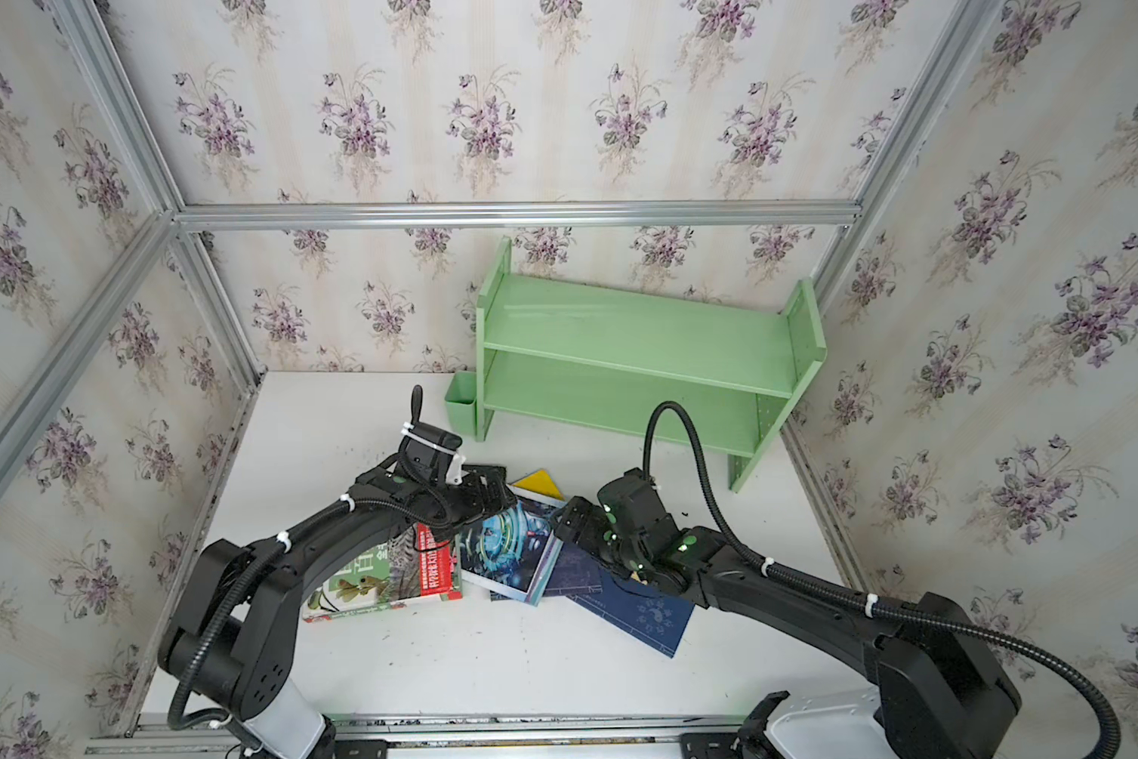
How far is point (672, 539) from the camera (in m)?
0.667
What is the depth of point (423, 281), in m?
1.129
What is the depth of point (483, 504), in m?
0.784
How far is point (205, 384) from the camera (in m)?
1.099
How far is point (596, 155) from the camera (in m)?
0.958
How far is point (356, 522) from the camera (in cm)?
56.8
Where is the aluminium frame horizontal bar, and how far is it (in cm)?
(405, 215), 101.1 cm
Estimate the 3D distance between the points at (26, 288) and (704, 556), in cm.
87.3
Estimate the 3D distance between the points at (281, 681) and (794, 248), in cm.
111.5
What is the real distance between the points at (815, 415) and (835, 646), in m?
0.796
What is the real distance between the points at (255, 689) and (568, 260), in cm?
92.4
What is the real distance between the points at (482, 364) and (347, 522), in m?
0.446
